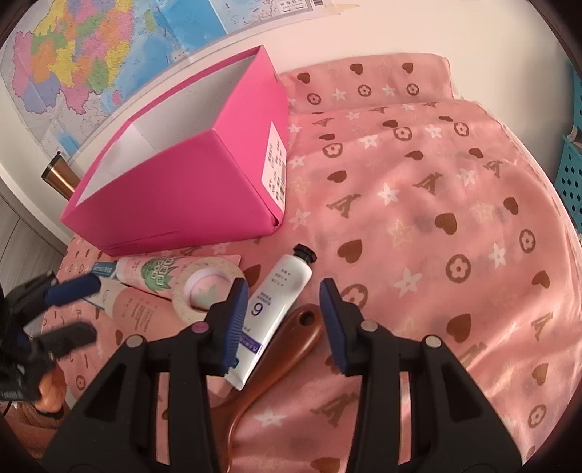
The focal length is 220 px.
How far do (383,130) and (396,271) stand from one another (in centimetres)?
15.1

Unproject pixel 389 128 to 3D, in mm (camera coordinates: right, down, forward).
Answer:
(121, -113, 214)

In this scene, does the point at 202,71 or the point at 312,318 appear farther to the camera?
the point at 202,71

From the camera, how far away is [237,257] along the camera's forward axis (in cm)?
18.5

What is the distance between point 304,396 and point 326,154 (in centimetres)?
20.8

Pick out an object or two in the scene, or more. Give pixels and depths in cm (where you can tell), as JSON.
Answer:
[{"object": "copper-coloured tumbler", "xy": [60, 178]}, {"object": "pink blanket", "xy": [455, 204], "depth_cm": 13.6}]

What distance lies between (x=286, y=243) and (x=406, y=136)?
0.165 meters

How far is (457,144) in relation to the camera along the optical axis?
163 millimetres

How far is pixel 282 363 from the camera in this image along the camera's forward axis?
0.372ft

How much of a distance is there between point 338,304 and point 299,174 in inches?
5.92

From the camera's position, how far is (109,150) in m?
0.281

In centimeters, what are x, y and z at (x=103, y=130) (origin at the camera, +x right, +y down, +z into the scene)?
(-43.6, -23.7, 37.6)

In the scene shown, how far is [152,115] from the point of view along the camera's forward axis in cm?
31.8

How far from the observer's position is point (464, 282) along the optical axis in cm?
10.5

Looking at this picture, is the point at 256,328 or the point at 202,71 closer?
the point at 256,328

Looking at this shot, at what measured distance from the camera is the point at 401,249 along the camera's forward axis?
5.44 inches

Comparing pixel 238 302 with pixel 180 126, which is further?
pixel 180 126

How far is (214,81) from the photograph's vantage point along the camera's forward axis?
0.276 metres
